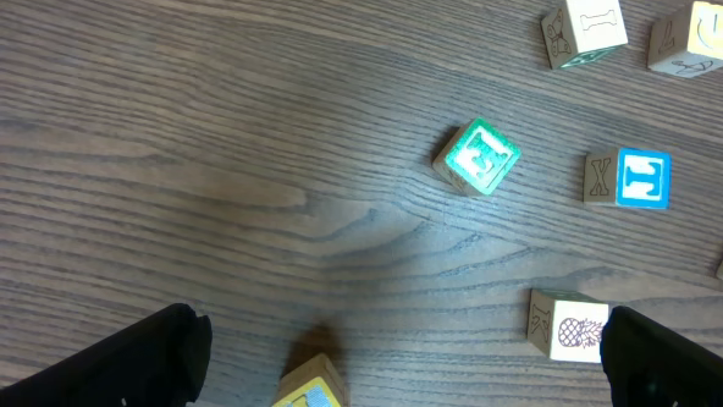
Find which of the green-faced cube at (476,160) and the blue-faced cube at (625,172) is closer to the robot's fingertips.
the green-faced cube
